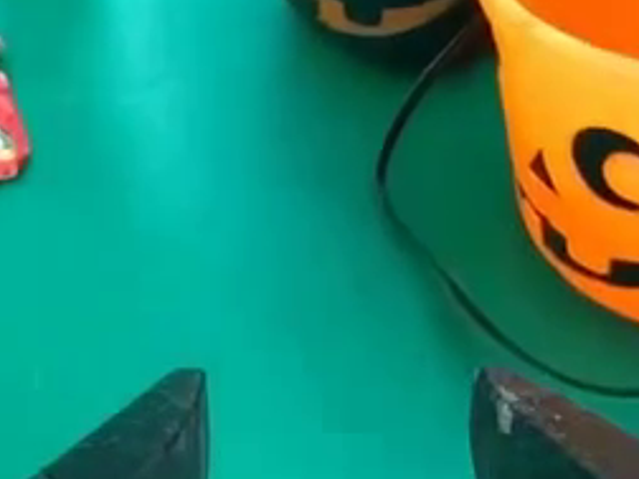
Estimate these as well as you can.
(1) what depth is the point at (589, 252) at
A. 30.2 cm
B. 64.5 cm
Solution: A.
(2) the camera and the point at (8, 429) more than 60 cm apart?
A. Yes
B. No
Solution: B.
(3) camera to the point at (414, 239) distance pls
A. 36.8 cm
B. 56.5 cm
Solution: A.
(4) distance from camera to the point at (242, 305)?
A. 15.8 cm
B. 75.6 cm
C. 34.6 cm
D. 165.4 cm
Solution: C.
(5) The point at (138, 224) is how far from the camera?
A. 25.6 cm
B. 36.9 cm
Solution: B.
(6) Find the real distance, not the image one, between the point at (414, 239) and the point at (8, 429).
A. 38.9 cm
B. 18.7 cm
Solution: B.
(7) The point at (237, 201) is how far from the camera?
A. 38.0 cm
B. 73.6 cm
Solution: A.
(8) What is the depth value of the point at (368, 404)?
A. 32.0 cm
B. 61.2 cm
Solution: A.
